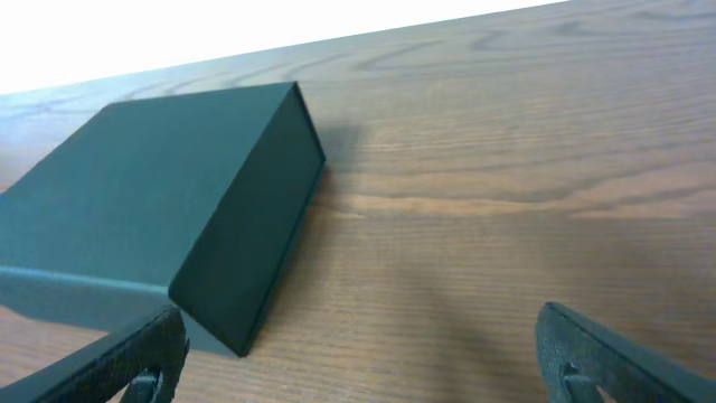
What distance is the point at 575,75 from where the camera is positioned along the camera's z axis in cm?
33.9

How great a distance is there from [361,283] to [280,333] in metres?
0.06

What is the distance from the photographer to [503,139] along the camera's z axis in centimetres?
30.1

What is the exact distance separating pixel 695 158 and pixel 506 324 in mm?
182

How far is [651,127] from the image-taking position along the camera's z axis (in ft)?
0.90

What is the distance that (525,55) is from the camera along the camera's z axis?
38.3cm

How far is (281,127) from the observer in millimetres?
260

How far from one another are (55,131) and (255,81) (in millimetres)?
329

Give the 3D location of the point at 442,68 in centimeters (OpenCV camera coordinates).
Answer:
(9.8, -14.7, 40.5)

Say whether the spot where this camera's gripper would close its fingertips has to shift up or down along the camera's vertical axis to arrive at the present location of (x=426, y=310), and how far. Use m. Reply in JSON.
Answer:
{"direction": "down", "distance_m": 0.031}

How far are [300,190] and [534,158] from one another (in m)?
0.18

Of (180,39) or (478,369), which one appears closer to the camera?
(478,369)

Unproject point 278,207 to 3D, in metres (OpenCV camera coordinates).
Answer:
(-0.054, 0.005, 0.255)

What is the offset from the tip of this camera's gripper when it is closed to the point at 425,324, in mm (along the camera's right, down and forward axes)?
(41, 37, 116)

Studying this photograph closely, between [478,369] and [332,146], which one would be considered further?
[332,146]

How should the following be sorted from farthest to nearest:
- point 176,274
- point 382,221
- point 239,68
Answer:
point 239,68 → point 382,221 → point 176,274

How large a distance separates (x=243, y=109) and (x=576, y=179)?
9.66 inches

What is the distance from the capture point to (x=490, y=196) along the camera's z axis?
26.3 cm

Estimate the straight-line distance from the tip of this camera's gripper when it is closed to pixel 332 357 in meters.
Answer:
0.13

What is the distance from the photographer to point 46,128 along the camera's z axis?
0.56 m

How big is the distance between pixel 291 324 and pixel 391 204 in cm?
11.4

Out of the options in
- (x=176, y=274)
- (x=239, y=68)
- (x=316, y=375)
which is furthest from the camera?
(x=239, y=68)

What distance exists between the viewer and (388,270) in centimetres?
24.1

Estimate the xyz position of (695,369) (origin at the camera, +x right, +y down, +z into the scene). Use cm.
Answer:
(15.6, 7.8, 16.6)

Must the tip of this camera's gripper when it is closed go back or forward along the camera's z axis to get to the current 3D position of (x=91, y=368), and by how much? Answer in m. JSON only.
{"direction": "back", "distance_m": 0.031}

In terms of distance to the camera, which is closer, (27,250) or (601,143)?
(27,250)

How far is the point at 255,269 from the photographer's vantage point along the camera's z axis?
229 millimetres
